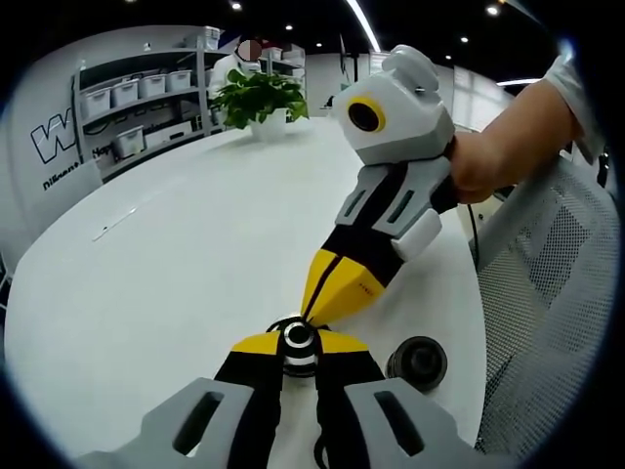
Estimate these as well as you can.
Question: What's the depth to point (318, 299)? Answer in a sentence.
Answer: Point (318, 299) appears at a camera distance of 11.8 cm.

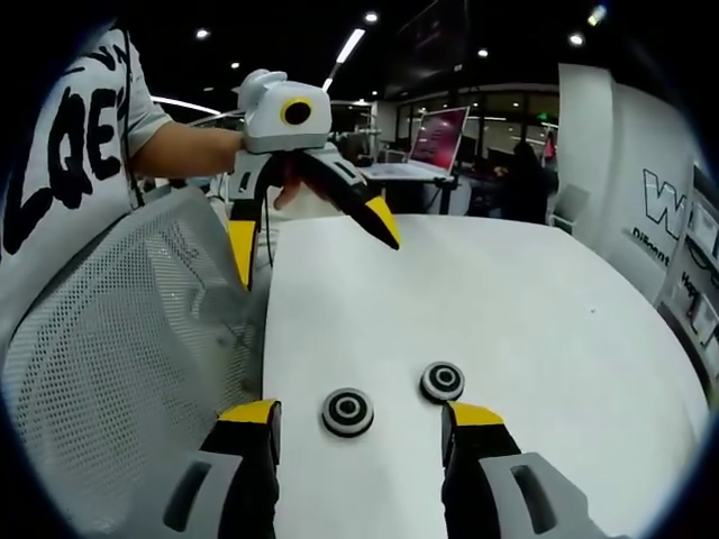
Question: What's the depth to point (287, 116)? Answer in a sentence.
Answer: Point (287, 116) appears at a camera distance of 15.3 cm.

